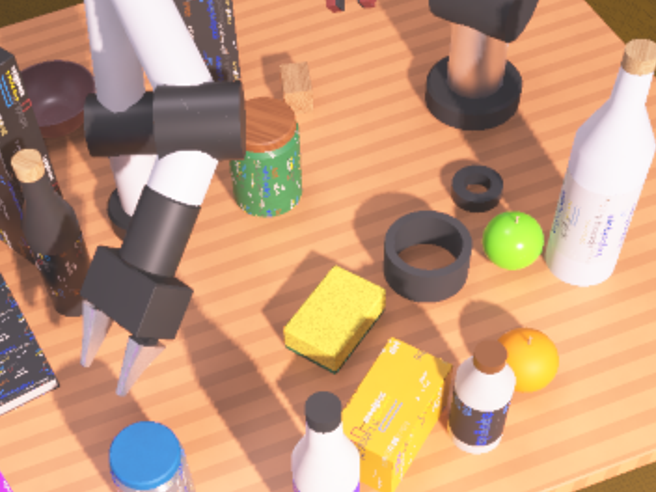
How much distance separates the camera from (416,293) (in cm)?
114.4

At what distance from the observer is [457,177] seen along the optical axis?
4.097ft

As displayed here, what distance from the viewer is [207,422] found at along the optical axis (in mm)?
1061

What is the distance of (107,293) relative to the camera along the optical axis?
93.0 centimetres

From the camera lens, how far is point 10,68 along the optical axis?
0.990 metres

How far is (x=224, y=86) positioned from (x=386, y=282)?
0.368 m

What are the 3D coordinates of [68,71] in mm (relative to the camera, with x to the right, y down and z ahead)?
(-355, -238, 1367)

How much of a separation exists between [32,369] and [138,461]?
0.238 m

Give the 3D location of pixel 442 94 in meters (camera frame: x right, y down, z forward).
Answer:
(0.142, -0.190, 1.318)

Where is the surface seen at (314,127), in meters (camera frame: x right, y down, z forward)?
(-0.020, -0.153, 1.337)

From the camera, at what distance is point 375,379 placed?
3.289ft

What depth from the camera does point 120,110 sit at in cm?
108.4

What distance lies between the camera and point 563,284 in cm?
116.9

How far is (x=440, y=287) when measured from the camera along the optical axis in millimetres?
1136
